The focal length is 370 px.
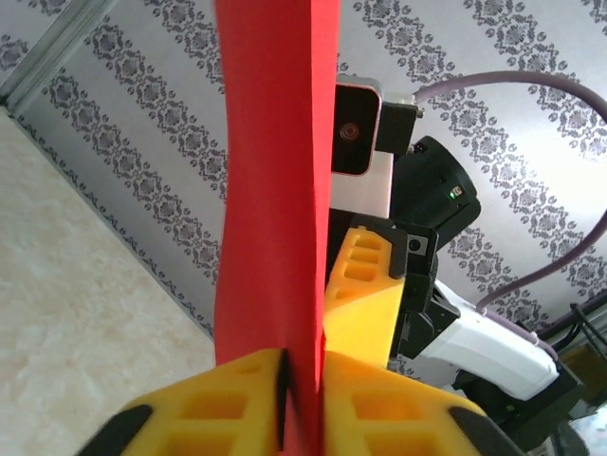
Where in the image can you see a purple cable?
[517, 77]

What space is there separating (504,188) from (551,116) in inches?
5.66

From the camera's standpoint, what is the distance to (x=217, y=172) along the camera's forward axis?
718mm

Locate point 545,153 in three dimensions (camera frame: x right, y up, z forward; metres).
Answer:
(0.444, 0.139, 0.659)

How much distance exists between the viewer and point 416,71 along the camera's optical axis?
65.1 centimetres

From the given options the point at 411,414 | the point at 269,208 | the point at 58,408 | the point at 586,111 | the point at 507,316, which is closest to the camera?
the point at 411,414

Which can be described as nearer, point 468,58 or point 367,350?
point 367,350

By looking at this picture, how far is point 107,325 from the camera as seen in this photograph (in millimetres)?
528

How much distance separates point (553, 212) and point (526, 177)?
8.4 cm

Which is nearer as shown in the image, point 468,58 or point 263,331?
point 263,331

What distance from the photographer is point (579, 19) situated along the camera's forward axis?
2.028 feet

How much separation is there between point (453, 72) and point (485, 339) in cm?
49.8

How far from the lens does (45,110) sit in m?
0.734

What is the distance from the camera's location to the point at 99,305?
0.539 meters

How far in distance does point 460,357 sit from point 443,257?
0.400m

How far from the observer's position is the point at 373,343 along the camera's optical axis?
0.126 metres

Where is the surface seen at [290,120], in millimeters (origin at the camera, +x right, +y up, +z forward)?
(-1, 21, 72)

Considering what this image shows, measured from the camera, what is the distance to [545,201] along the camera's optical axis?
67.5cm
